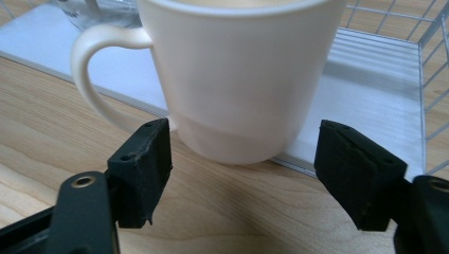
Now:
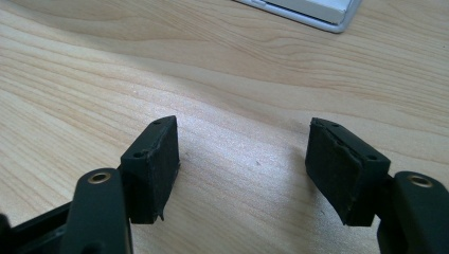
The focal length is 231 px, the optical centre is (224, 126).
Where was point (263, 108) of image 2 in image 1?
out of view
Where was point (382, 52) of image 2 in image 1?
out of view
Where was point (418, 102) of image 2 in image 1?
out of view
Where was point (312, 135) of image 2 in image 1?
on the gripper
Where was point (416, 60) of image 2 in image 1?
out of view
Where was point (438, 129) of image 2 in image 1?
out of view
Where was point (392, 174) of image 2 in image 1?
on the gripper
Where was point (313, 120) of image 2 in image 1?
on the gripper
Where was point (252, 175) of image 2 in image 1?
out of view
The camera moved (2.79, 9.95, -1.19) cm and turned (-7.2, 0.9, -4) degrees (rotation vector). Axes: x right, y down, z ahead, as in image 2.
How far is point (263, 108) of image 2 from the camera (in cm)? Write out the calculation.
Same point in image 1: out of view, so can't triangulate
Estimated depth ≈ 12.2 cm
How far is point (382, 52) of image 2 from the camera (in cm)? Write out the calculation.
Same point in image 1: out of view, so can't triangulate
Estimated depth ≈ 14.3 cm
